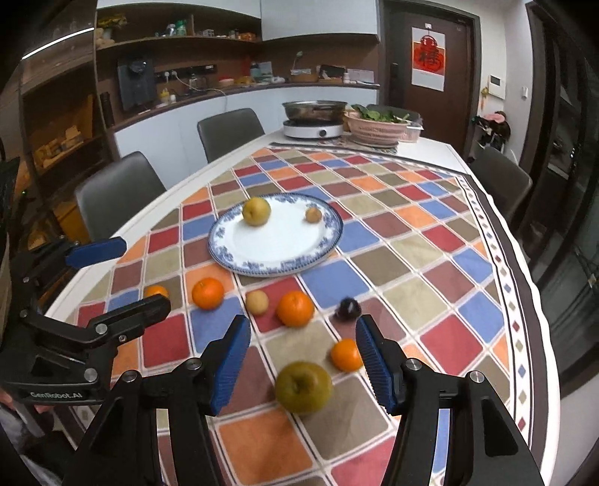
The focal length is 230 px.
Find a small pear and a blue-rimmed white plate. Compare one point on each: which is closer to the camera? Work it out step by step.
Small pear: pixel (257, 302), depth ~ 24.9 cm
Blue-rimmed white plate: pixel (277, 247), depth ~ 34.4 cm
Compare the depths: 24.9 < 34.4
Closer: small pear
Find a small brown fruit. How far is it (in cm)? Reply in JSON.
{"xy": [313, 215], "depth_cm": 37.3}
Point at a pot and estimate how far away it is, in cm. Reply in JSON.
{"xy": [314, 111], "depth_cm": 70.9}
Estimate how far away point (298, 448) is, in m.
0.15
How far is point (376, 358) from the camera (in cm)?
8.2
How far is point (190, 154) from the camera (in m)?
1.10
